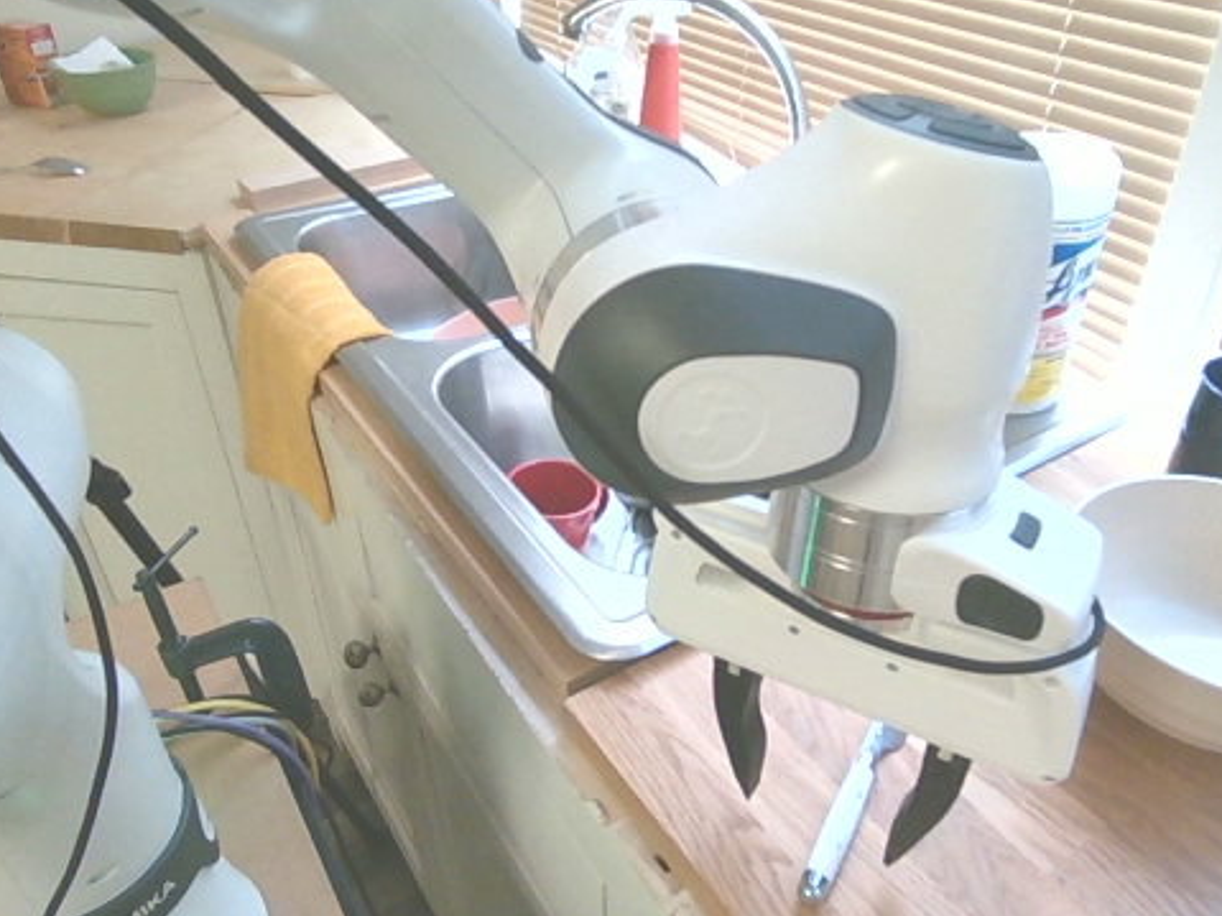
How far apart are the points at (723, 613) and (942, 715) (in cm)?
10.3
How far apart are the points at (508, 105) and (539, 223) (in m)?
0.043
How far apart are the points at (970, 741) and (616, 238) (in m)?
0.254
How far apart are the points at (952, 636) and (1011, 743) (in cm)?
5.9
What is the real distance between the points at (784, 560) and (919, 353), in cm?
11.0
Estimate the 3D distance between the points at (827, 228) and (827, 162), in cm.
2.2
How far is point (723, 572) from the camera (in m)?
0.452
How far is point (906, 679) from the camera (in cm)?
42.2
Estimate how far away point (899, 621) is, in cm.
40.5
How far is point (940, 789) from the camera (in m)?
0.449
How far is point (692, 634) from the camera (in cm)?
47.6
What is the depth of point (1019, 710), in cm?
39.9
